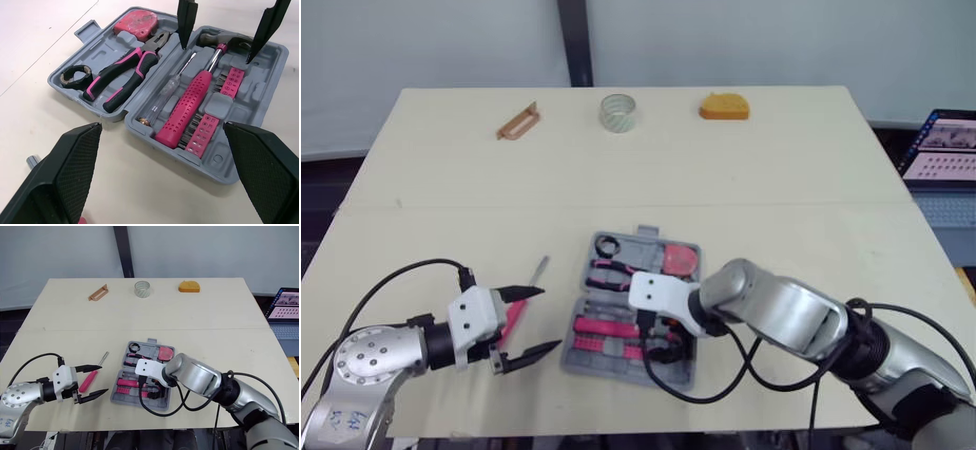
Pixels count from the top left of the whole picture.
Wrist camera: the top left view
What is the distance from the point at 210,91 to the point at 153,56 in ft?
0.282

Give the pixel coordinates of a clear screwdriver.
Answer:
[166,94]

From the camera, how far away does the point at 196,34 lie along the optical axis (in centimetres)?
26.1

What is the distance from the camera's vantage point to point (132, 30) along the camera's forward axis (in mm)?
281

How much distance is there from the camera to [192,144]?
178 millimetres

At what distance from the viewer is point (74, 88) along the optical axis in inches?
9.30

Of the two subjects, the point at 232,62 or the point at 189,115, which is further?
the point at 232,62

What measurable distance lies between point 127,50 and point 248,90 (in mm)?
175

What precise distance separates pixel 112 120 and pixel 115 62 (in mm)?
84

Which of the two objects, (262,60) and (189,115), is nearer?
(189,115)

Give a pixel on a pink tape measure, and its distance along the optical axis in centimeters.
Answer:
(135, 21), 29.1 centimeters

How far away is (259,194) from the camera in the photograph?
0.070 meters

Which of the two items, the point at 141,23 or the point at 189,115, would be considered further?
the point at 141,23

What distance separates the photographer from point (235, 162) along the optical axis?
0.090 meters

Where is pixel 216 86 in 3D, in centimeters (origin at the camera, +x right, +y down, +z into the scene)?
(7.8, -3.0, 21.5)

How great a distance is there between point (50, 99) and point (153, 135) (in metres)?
0.174

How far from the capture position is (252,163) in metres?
0.075

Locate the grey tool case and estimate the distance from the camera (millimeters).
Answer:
(226,162), 175 millimeters

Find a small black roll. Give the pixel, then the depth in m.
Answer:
[74, 77], 0.251 m

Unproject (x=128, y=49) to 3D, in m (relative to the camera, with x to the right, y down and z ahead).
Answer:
(-0.033, -0.095, 0.279)

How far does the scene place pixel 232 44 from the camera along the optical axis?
248 mm
